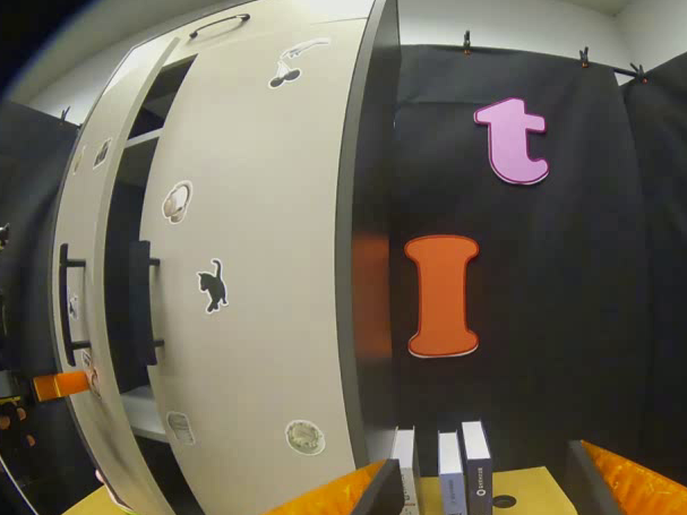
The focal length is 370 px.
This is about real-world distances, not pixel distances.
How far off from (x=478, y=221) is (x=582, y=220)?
0.292m

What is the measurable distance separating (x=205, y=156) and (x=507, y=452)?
0.995 metres

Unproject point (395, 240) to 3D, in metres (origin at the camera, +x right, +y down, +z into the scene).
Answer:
(0.129, -0.048, 0.901)

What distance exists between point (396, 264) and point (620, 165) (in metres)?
0.754

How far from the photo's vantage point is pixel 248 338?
39.7cm

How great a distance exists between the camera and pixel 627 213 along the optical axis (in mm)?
772

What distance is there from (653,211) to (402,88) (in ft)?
2.823

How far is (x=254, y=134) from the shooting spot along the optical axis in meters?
0.429

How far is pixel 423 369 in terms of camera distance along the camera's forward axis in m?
0.833

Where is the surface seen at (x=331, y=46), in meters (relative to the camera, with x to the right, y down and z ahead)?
(-0.050, -0.332, 0.434)

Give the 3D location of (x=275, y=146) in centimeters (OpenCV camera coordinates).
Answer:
(-9.1, -15.0, 42.0)

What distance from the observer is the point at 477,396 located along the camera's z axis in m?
0.795

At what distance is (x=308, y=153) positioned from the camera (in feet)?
1.347

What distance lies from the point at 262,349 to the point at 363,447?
0.170 metres

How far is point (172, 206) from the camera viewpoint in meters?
0.438

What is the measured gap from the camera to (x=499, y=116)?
0.917m

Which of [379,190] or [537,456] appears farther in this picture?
[537,456]

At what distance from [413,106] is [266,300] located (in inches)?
33.44

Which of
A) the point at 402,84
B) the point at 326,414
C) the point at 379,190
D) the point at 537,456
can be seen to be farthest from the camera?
the point at 402,84

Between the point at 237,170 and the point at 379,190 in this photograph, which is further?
the point at 379,190

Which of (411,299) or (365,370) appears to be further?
(411,299)

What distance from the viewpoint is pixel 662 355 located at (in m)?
0.643

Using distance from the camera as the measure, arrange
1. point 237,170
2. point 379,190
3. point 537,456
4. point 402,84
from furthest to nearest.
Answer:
point 402,84
point 537,456
point 379,190
point 237,170
